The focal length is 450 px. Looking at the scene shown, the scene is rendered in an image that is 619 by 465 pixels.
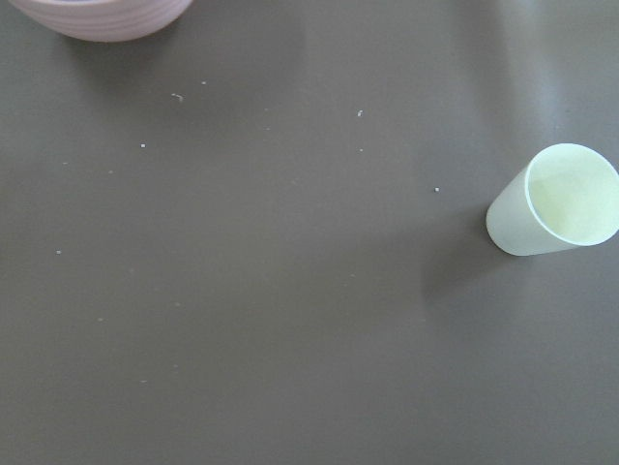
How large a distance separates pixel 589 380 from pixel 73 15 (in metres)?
0.49

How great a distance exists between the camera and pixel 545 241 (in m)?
0.33

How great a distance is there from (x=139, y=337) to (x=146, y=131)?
0.18 m

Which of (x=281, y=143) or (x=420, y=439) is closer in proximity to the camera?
(x=420, y=439)

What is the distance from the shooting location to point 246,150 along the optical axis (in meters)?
0.40

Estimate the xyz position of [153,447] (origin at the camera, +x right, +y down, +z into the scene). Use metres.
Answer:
(-0.115, 0.156, 0.330)

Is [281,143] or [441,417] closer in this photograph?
[441,417]

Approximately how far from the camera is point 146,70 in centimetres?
41.0

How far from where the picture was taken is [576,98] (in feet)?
1.44

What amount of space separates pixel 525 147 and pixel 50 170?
1.388 feet

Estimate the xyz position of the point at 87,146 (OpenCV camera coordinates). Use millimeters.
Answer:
(-191, -76, 386)

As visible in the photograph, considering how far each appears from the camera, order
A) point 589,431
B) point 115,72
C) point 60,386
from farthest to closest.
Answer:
point 115,72
point 589,431
point 60,386

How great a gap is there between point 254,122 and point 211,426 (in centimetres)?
25.5

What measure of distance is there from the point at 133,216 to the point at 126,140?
0.228ft

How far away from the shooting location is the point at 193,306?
1.177 feet

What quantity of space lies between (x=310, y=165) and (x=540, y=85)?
244 mm

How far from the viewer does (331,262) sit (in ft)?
1.24

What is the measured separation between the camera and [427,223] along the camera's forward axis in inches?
15.49

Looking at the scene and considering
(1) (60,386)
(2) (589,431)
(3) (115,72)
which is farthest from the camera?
(3) (115,72)

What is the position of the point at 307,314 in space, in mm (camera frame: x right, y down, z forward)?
(-2, 64, 365)

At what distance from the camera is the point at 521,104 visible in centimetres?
43.3

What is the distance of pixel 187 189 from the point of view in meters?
0.38

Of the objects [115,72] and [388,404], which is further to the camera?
[115,72]
